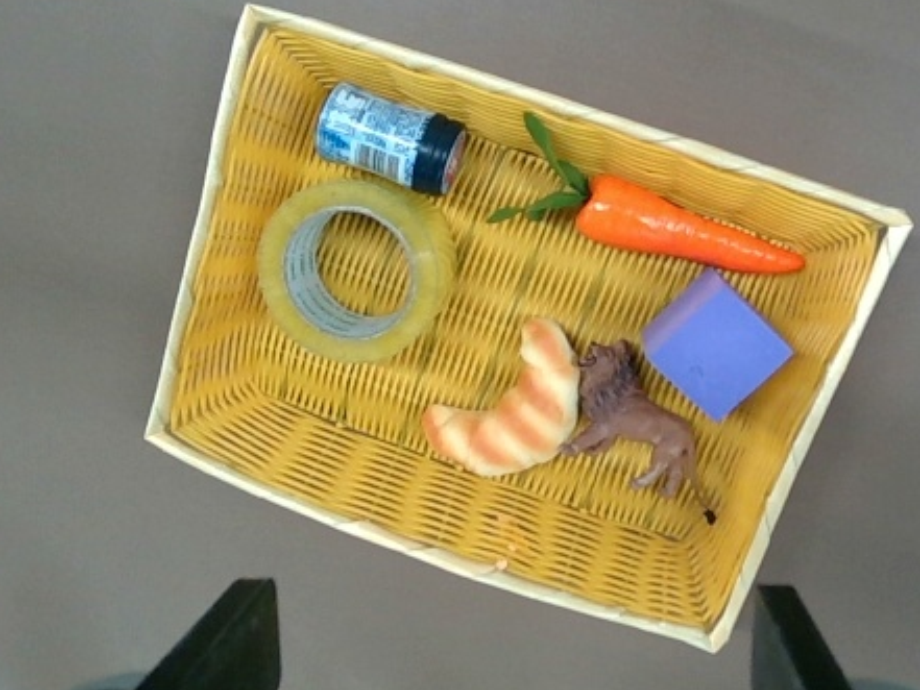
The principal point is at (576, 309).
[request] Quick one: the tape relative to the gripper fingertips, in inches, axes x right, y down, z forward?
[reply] -6.0, -2.1, 13.1
